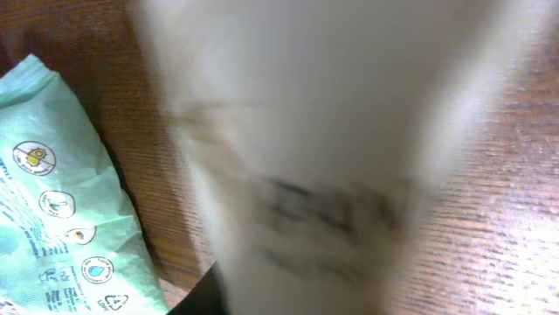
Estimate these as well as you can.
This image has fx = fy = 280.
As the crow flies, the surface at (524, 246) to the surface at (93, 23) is 6.3 inches.
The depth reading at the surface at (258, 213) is 4.3 inches.
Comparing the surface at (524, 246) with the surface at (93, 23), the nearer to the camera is the surface at (524, 246).
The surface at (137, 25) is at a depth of 4.0 inches.
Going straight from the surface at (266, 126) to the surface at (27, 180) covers 3.5 inches.
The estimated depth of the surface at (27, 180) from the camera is 4.0 inches.
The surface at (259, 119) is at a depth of 3.8 inches.
